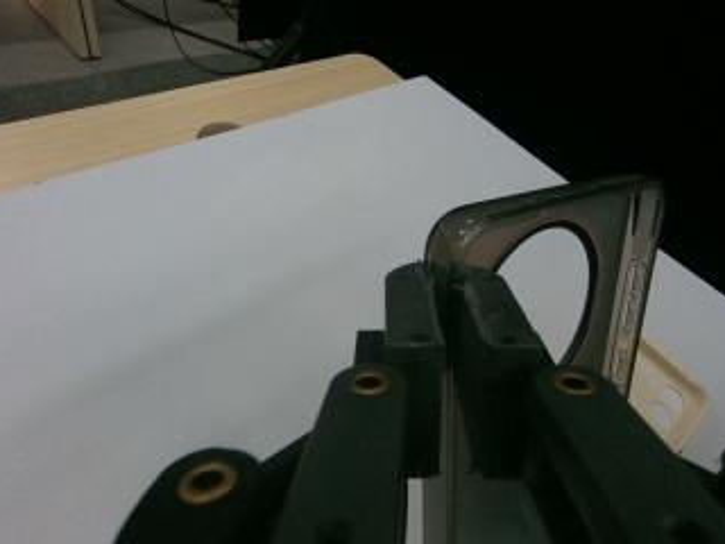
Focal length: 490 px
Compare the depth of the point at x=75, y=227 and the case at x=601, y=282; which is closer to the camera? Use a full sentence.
Between the point at x=75, y=227 and the case at x=601, y=282, the one more in the foreground is the case at x=601, y=282.
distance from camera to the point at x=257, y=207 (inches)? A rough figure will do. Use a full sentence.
The camera depth at the point at x=257, y=207 is 15 in.
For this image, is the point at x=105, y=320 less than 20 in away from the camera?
yep
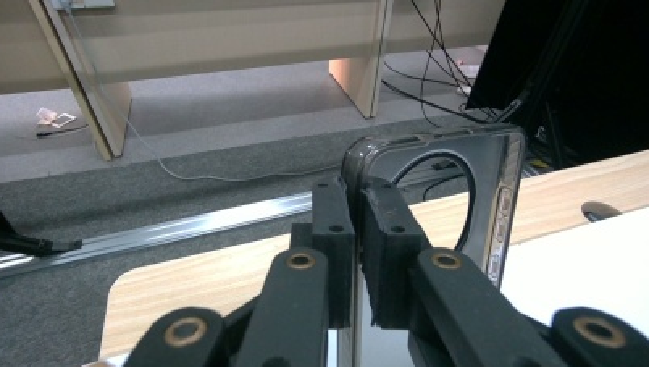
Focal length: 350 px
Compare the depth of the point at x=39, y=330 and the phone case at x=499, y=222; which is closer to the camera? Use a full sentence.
Between the point at x=39, y=330 and the phone case at x=499, y=222, the one more in the foreground is the phone case at x=499, y=222.
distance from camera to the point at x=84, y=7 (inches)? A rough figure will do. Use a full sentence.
The camera depth at the point at x=84, y=7 is 43 in.
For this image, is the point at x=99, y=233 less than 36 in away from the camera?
nope
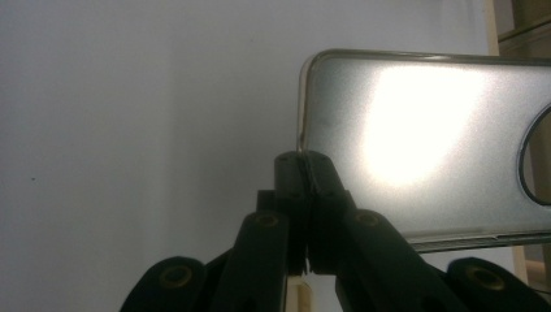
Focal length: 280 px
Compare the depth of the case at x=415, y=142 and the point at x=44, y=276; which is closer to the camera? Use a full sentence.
Between the case at x=415, y=142 and the point at x=44, y=276, the one more in the foreground is the case at x=415, y=142.
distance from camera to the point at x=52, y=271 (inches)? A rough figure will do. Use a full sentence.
The camera depth at the point at x=52, y=271 is 5 in.
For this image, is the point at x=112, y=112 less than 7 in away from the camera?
yep
